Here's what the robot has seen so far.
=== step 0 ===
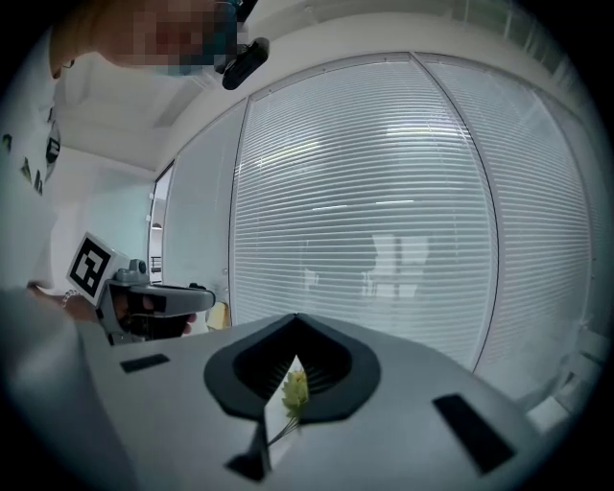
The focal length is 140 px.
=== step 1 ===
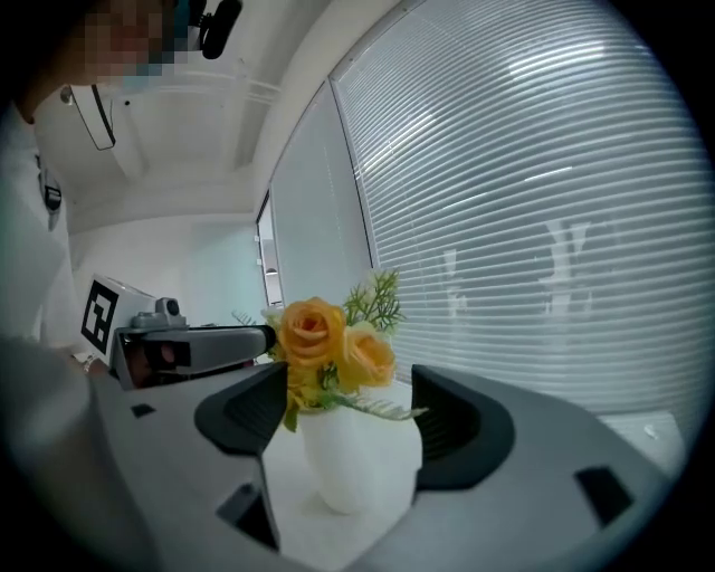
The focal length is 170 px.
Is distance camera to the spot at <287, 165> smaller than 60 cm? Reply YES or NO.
NO
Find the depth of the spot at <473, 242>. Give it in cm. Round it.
35 cm
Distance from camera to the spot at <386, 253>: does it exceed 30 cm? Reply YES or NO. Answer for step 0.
YES
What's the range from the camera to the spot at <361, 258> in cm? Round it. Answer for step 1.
64 cm
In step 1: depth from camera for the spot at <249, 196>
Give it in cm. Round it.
204 cm
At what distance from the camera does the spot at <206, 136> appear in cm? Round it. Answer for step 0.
91 cm
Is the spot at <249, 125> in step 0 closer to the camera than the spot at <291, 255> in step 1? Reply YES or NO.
YES
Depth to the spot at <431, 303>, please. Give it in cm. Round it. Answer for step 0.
37 cm
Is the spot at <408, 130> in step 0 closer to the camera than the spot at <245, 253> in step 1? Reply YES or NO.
YES
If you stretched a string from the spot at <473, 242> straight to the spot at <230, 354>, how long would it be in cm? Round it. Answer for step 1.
47 cm
